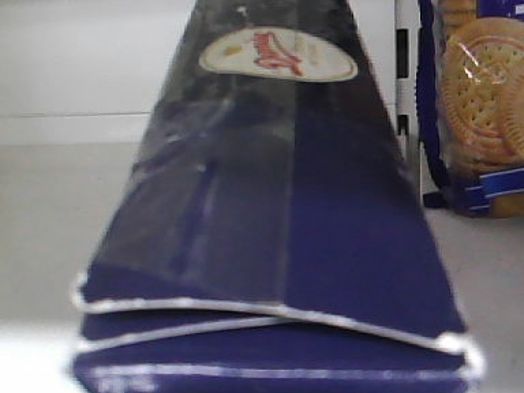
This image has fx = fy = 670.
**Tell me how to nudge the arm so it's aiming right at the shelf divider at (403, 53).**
About 7.3 cm right and 1.3 cm up.

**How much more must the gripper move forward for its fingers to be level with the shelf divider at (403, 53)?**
Close to 26.5 cm.

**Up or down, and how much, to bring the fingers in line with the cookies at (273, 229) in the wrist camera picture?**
Go 4.1 cm up.

